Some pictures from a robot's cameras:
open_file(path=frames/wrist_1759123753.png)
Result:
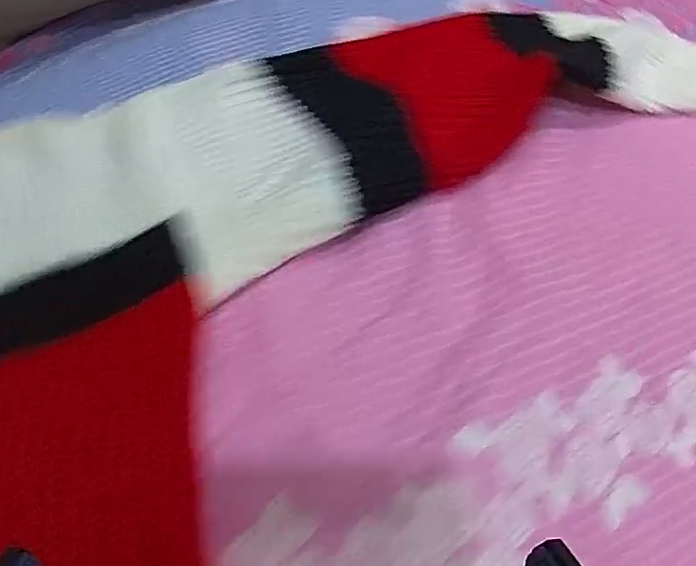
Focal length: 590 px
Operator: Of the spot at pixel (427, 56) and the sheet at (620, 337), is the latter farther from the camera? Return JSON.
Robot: {"answer": false}
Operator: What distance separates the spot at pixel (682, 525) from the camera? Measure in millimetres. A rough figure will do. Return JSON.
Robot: {"answer_mm": 173}
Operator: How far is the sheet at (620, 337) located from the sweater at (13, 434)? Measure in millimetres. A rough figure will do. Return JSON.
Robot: {"answer_mm": 251}
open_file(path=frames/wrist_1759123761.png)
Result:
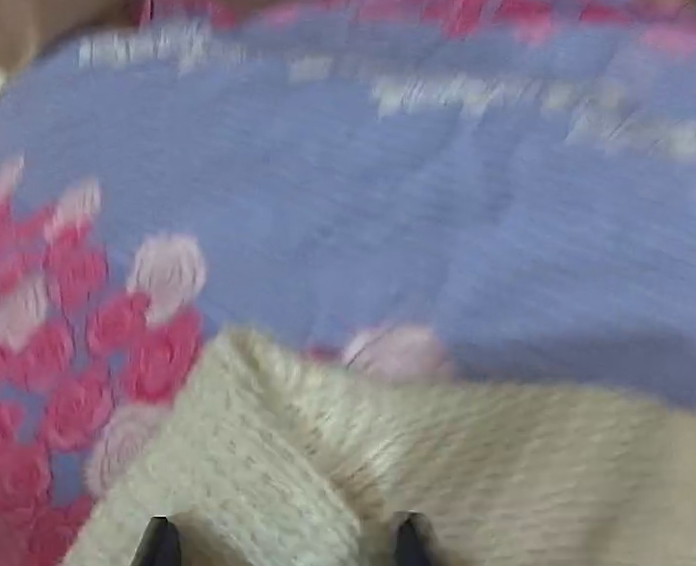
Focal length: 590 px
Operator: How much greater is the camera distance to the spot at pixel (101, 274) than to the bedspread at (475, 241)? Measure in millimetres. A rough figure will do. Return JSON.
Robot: {"answer_mm": 50}
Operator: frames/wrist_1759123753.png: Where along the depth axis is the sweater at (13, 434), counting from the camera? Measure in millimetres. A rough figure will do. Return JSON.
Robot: {"answer_mm": 212}
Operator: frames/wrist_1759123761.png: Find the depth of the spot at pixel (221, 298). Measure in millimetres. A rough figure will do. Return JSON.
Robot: {"answer_mm": 216}
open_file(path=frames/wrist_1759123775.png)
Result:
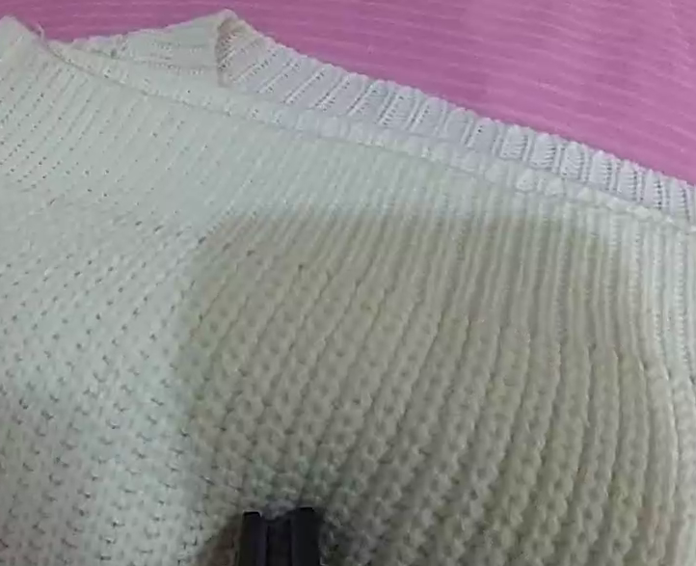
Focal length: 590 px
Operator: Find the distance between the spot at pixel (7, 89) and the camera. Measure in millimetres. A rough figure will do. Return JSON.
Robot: {"answer_mm": 153}
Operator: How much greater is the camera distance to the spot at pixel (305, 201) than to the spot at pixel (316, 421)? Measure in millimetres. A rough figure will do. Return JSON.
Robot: {"answer_mm": 27}
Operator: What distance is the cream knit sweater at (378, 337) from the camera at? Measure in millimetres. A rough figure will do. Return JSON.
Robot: {"answer_mm": 121}
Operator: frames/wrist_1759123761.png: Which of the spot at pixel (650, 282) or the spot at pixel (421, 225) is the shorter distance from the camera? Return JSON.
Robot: {"answer": "spot at pixel (650, 282)"}
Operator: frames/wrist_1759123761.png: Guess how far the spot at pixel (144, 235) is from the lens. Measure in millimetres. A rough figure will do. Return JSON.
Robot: {"answer_mm": 253}
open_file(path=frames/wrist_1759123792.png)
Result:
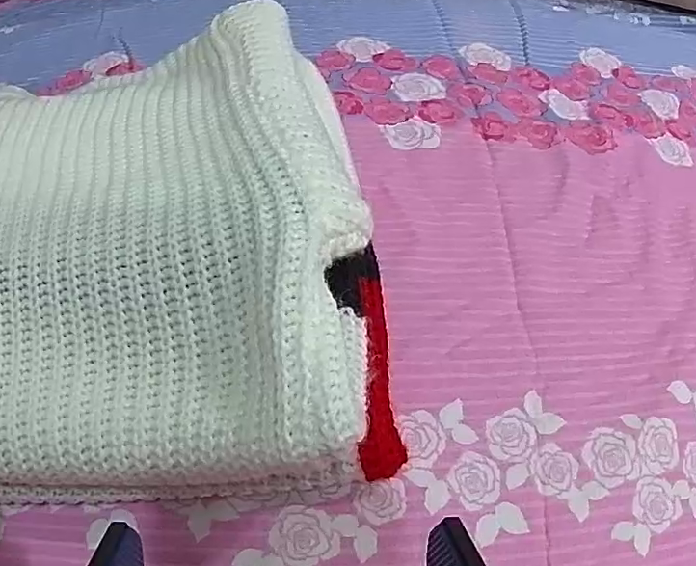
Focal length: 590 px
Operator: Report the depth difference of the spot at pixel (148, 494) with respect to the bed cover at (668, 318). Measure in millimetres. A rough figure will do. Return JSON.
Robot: {"answer_mm": -75}
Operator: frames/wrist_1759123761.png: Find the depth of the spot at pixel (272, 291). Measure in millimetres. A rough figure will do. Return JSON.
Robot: {"answer_mm": 211}
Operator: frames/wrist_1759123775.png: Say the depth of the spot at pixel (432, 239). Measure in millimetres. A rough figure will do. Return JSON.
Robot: {"answer_mm": 134}
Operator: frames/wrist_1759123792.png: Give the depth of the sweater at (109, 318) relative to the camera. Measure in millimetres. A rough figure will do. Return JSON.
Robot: {"answer_mm": 193}
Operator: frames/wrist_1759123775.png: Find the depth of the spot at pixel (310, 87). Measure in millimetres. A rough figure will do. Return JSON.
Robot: {"answer_mm": 161}
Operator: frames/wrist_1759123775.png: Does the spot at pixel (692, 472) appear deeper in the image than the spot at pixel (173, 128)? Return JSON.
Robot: {"answer": false}
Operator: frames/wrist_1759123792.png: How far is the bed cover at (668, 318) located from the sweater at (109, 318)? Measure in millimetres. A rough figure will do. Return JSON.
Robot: {"answer_mm": 257}
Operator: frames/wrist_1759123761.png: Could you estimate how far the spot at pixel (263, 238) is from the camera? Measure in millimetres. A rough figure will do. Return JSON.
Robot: {"answer_mm": 228}
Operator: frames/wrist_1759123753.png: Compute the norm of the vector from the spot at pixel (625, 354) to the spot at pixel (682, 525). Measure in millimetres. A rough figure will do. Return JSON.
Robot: {"answer_mm": 70}
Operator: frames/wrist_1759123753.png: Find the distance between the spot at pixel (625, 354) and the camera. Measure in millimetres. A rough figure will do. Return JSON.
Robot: {"answer_mm": 217}
